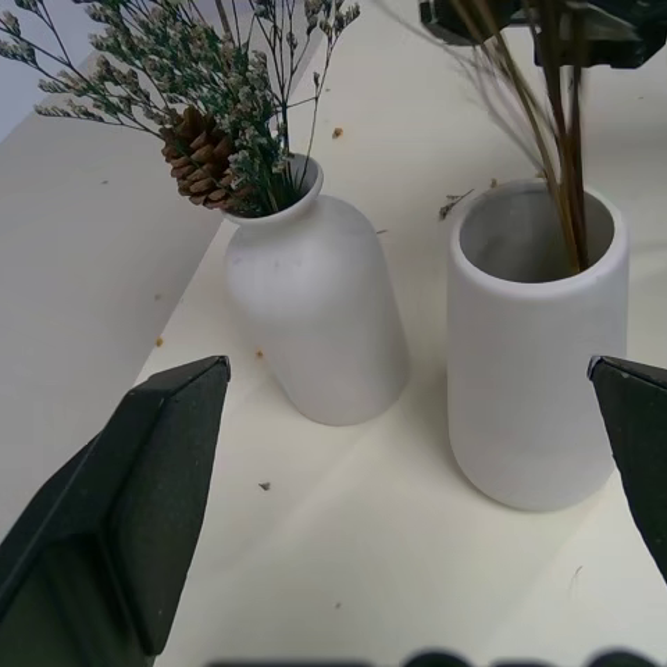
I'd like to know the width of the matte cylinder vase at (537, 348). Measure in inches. 2.4 inches wide.
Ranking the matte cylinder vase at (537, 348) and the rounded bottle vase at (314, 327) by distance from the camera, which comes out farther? The rounded bottle vase is further.
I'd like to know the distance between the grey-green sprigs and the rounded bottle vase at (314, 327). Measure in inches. Around 4.0 inches.
